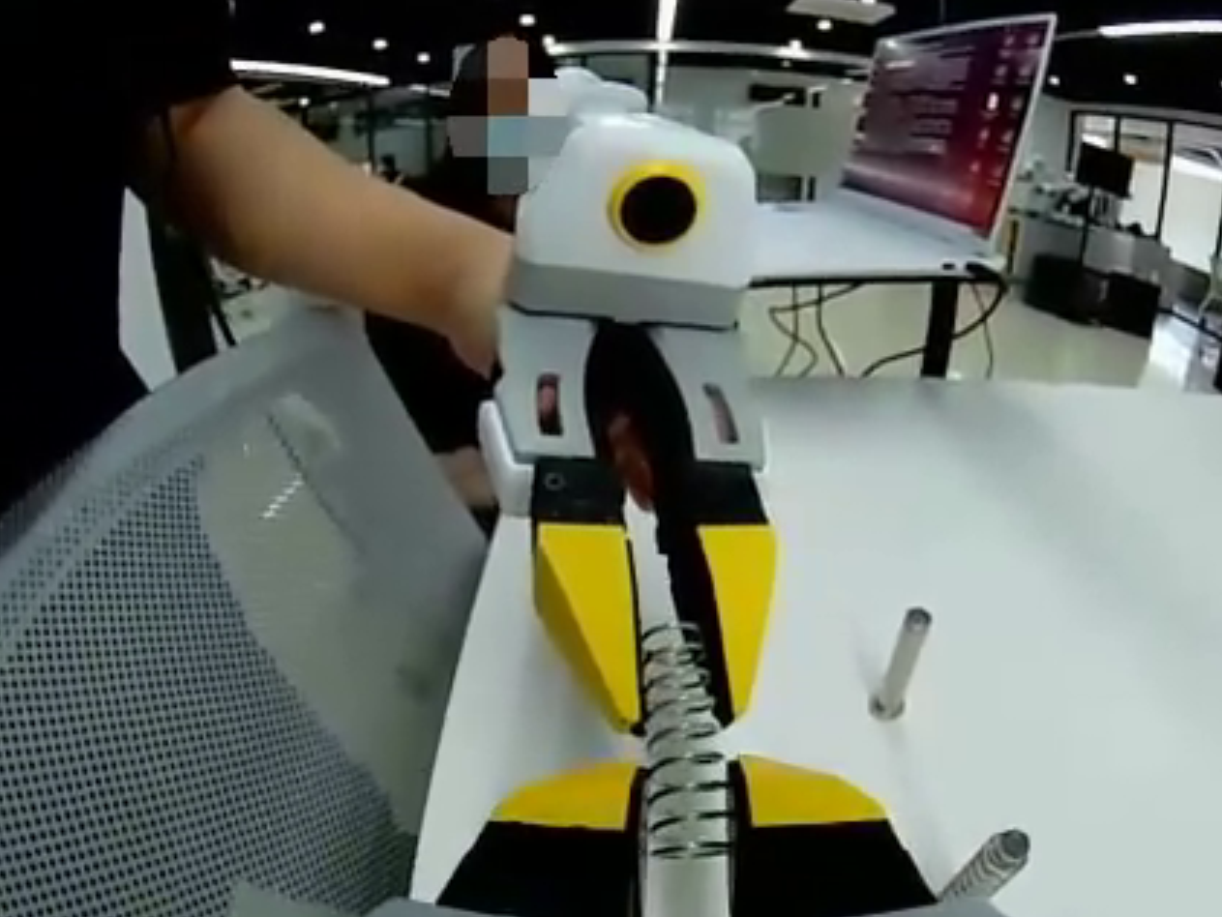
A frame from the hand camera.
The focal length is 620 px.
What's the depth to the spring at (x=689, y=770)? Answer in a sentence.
The spring at (x=689, y=770) lies at roughly 11.6 cm from the camera.
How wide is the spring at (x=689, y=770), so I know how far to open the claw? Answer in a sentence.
To grasp the spring at (x=689, y=770), the gripper must open about 1.4 cm.
